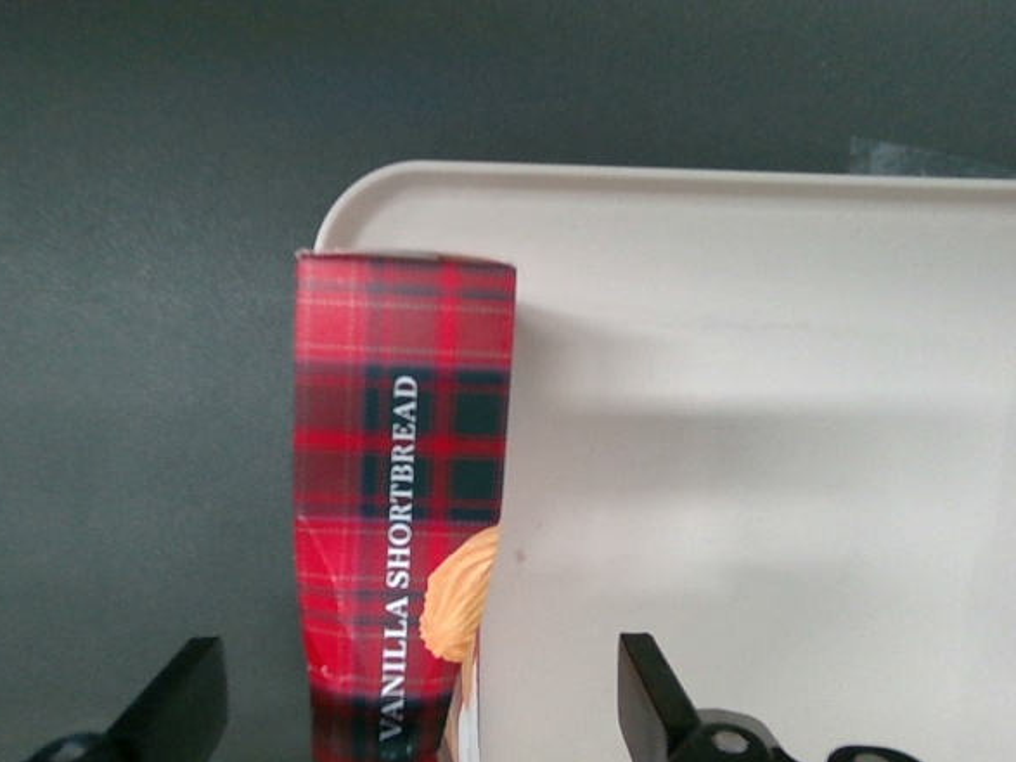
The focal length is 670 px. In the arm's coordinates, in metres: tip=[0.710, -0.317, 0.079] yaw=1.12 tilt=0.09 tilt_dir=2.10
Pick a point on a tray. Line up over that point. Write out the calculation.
Tray: at (764, 419)
Spot straight below the gripper: (417, 639)
Offset right in the picture ≈ 0.119 m
Offset up in the picture ≈ 0.046 m
Picture right, in the arm's axes = (cos(yaw), sin(yaw)) = (cos(1.12), sin(1.12)) = (0.436, 0.900)
Picture up, in the arm's axes = (-sin(yaw), cos(yaw)) = (-0.900, 0.436)
Move = offset right · picture right + offset up · picture up = 0.119 · (0.436, 0.900) + 0.046 · (-0.900, 0.436) = (0.010, 0.127) m
New position = tip + move = (0.710, -0.317) + (0.010, 0.127) = (0.720, -0.190) m
Distance to move = √(0.010² + 0.127²) = 0.127 m
Lined up before moving (within 0.02 m)? 0.127 ≥ 0.02, so no
